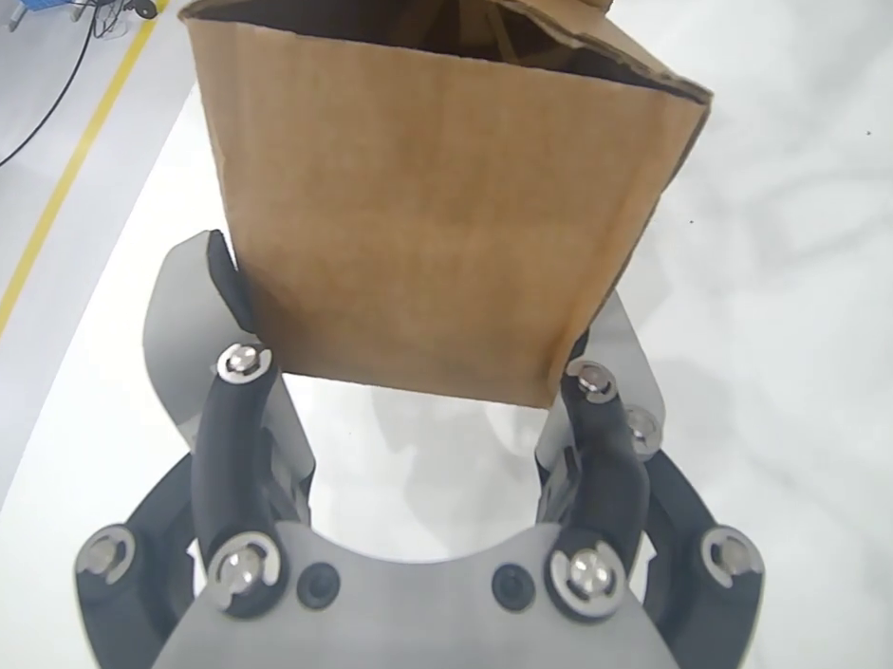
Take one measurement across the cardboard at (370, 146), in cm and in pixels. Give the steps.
Physical size ≈ 8.7 cm
Edges: (193, 50), (615, 279)
Size in pixels = √((615 - 193)² + (279 - 50)²) = 480 px
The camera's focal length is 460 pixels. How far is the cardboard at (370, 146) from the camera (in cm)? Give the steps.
Distance = focal length × physical size / size in pixels = 460 × 8.7 / 480 = 8.3 cm
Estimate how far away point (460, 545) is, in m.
0.160
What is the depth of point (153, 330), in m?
0.091
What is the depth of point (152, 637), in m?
0.060
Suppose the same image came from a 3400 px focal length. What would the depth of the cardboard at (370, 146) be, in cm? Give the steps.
Distance = focal length × physical size / size in pixels = 3400 × 8.7 / 480 = 61.6 cm
